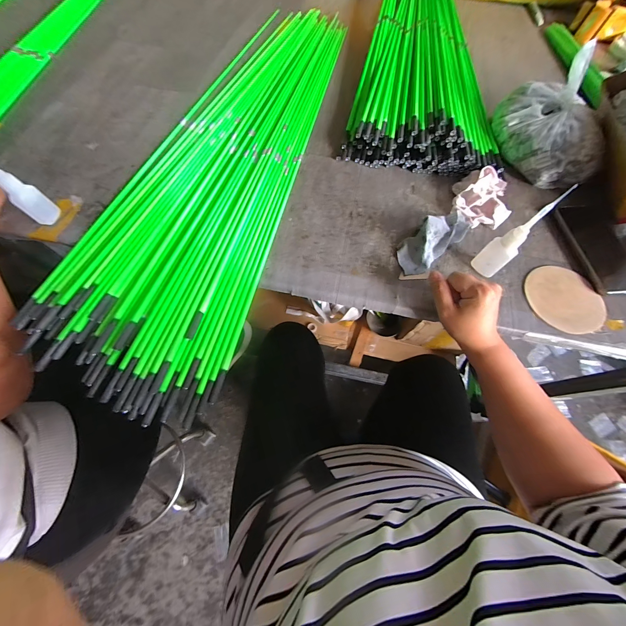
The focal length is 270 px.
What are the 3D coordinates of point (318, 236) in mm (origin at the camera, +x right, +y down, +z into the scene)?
(9, -119, 418)

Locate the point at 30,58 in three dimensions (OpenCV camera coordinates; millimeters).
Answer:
(-615, -552, 580)

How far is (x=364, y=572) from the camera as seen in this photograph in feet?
0.600

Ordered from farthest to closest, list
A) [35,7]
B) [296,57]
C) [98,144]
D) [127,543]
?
[127,543] → [35,7] → [296,57] → [98,144]

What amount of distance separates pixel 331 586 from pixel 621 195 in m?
0.622

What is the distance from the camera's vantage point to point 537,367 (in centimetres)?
108.3

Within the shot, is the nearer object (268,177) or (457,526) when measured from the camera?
(457,526)

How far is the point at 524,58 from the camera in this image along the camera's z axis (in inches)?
24.97

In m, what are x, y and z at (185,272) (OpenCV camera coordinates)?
(-0.180, -0.057, 0.377)

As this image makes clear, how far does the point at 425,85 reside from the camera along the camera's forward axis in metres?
0.507

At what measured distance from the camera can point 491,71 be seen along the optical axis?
64.6 centimetres

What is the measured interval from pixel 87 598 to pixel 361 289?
1.256 meters

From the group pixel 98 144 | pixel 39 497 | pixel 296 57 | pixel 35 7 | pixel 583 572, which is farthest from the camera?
pixel 35 7

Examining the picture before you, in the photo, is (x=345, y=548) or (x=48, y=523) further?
(x=48, y=523)

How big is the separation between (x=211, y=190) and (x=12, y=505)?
517 millimetres

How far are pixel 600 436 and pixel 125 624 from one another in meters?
1.681

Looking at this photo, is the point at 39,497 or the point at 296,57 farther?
the point at 296,57

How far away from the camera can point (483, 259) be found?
1.242ft

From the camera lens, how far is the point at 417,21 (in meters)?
0.617

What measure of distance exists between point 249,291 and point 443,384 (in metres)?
0.622

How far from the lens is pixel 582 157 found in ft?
1.385

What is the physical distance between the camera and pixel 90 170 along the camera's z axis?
1.520ft

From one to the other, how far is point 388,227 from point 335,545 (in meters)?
0.404
